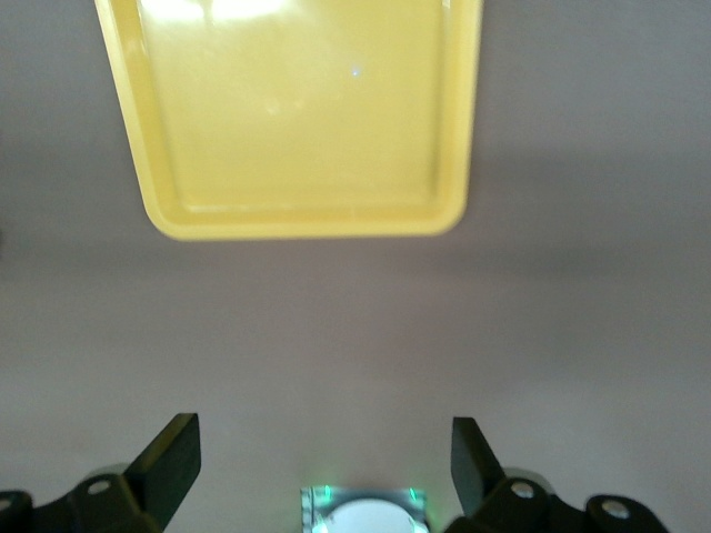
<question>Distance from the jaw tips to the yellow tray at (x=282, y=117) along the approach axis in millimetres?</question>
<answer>299 millimeters along the approach axis.</answer>
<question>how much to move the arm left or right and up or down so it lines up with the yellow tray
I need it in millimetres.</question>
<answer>64 millimeters left and 181 millimeters up should do it.</answer>
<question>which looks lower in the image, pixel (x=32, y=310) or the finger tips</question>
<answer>The finger tips are lower in the image.</answer>
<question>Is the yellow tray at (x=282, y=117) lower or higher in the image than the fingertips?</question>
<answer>In the image, the yellow tray at (x=282, y=117) appears higher than the fingertips.</answer>
